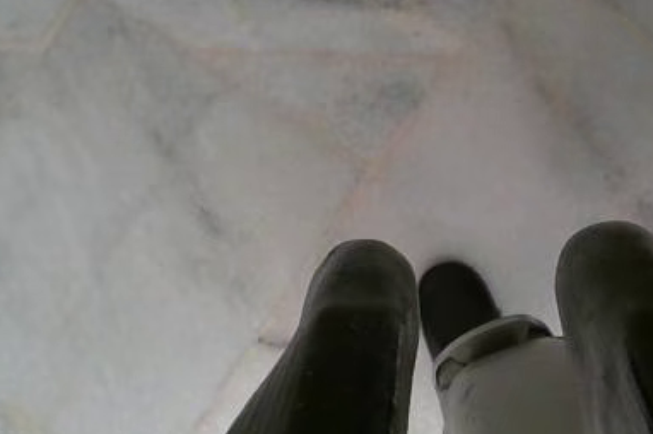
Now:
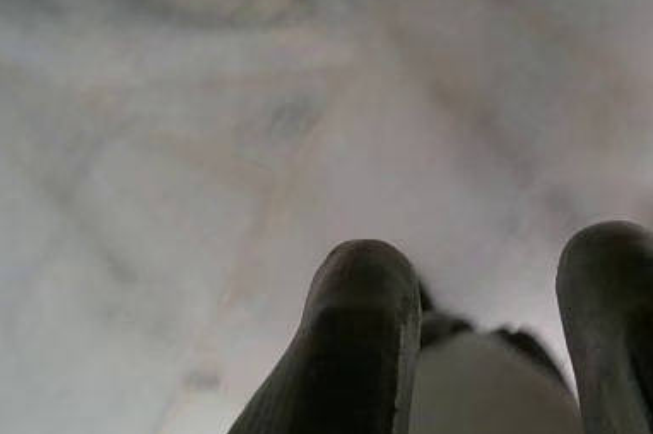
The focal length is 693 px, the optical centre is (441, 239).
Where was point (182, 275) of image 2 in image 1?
[269, 237]
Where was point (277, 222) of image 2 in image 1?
[368, 197]
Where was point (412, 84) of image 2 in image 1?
[516, 79]
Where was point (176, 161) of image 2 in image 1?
[280, 127]
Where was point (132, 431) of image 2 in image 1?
[200, 382]
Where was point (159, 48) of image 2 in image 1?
[279, 18]
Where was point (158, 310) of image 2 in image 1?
[242, 267]
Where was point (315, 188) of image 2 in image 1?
[408, 169]
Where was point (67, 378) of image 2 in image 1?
[147, 322]
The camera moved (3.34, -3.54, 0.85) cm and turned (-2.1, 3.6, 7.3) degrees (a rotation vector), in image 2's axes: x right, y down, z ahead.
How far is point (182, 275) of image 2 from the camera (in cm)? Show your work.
Match in image 1: (269, 237)
Lens distortion: small
With the camera's turn undone = (269, 237) rotated by (2.1, -3.6, -7.3) degrees = (222, 236)
Shift in x = 222 - 182 = 40 px
Pixels from centre = 222 - 441 = -219 px
Depth = (focal length · move right - pixels from centre · move ahead) / shift = (693 · 3.34 - (-219) · 0.85) / 40 = (2314.62 - (-186.15)) / 40 = 2500.77 / 40 = 62.5 cm
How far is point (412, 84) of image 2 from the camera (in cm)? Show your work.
Match in image 1: (516, 79)
Lens distortion: small
With the camera's turn undone = (516, 79) rotated by (2.1, -3.6, -7.3) degrees = (450, 47)
Shift in x = 450 - 412 = 38 px
Pixels from centre = 450 - 441 = 9 px
Depth = (focal length · move right - pixels from centre · move ahead) / shift = (693 · 3.34 - 9 · 0.85) / 38 = (2314.62 - 7.65) / 38 = 2306.97 / 38 = 60.7 cm
